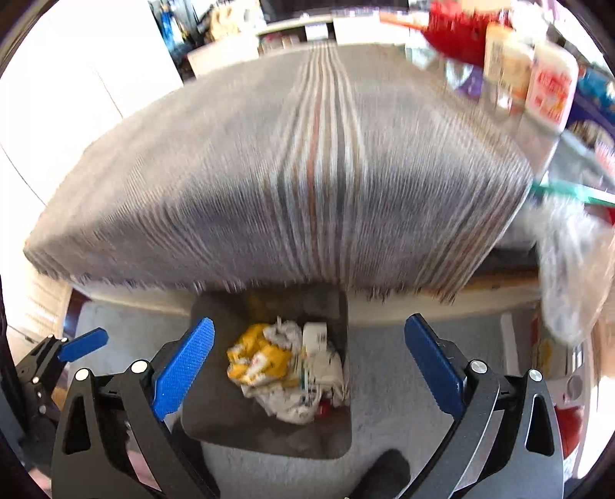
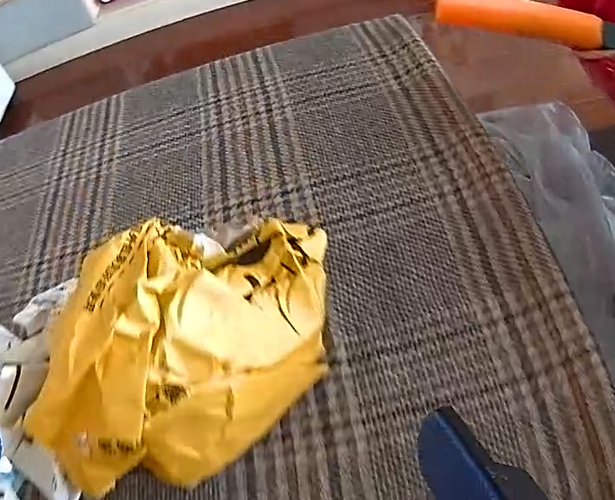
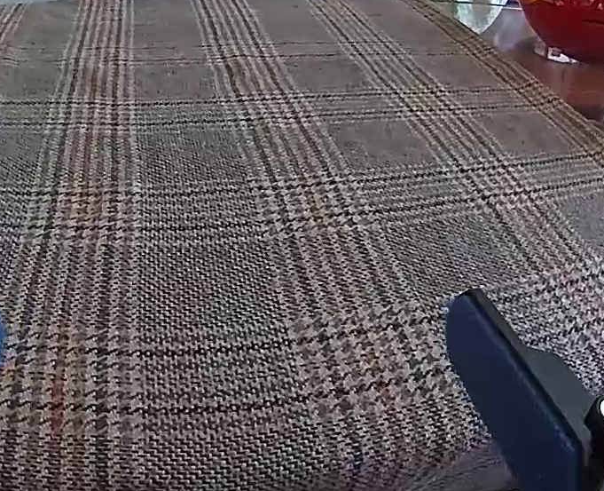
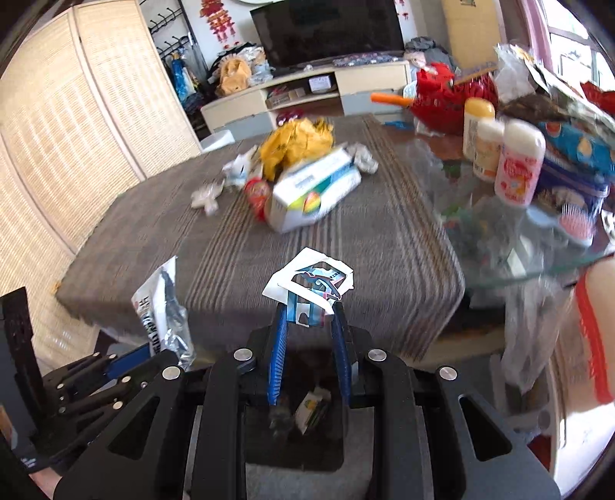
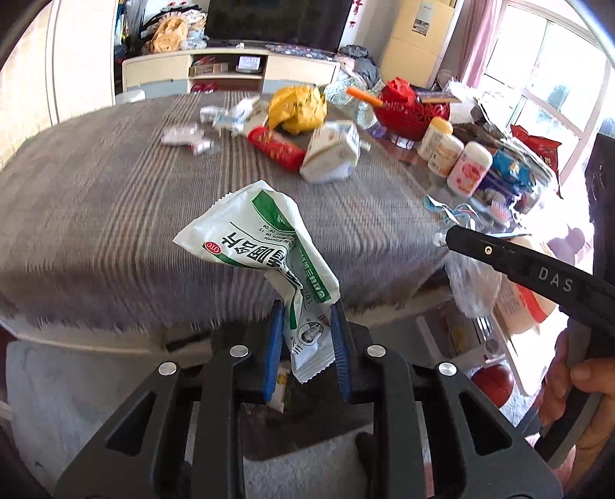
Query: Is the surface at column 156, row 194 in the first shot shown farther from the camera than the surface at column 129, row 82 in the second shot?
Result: Nope.
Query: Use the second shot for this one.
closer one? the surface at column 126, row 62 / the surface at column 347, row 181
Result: The surface at column 347, row 181.
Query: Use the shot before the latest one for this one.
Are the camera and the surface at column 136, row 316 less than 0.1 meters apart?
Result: Nope.
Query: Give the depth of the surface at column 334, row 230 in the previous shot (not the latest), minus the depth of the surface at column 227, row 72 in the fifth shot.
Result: -0.951 meters.
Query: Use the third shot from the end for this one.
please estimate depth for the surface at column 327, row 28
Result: Around 0.502 meters.
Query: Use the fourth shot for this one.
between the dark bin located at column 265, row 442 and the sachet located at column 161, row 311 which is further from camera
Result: The dark bin.
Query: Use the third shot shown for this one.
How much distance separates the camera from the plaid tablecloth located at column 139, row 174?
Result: Around 0.297 meters.
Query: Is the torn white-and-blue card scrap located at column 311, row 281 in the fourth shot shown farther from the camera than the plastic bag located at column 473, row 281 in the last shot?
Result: Nope.
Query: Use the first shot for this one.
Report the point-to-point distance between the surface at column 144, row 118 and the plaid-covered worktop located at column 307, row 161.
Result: Around 0.459 meters.
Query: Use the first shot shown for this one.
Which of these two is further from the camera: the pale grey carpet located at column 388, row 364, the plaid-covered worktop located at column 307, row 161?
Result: The pale grey carpet.
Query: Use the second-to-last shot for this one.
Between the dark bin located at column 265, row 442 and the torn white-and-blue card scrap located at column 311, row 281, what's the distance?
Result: Around 0.460 meters.
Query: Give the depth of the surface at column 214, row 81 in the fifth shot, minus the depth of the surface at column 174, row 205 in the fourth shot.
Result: 0.827 meters.
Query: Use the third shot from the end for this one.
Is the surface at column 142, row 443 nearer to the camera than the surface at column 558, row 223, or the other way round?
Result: The surface at column 142, row 443.
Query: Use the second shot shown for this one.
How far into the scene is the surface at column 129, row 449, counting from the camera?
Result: Around 0.149 meters.
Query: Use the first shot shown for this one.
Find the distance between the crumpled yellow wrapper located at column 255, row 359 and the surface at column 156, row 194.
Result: Around 0.250 meters.
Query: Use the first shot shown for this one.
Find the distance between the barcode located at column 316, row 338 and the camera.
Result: Around 0.337 meters.
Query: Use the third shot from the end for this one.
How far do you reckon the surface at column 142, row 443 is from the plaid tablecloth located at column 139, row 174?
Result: Around 0.165 meters.
